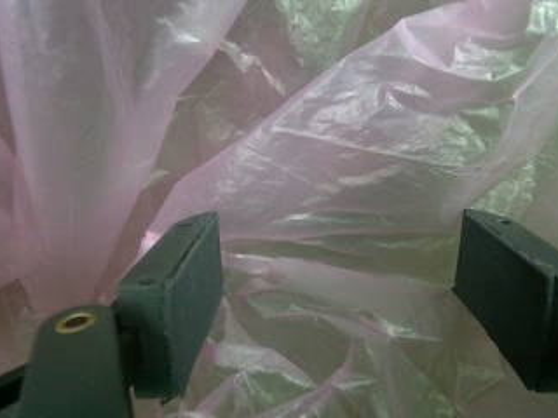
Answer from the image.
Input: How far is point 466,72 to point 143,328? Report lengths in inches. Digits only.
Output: 3.8
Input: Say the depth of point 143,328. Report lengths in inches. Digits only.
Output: 2.7
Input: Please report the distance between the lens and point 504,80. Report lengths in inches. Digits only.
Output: 3.7
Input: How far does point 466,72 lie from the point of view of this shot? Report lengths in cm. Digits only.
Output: 9.5
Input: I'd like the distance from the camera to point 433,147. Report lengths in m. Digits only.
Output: 0.096
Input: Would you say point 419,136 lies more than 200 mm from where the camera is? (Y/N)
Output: N
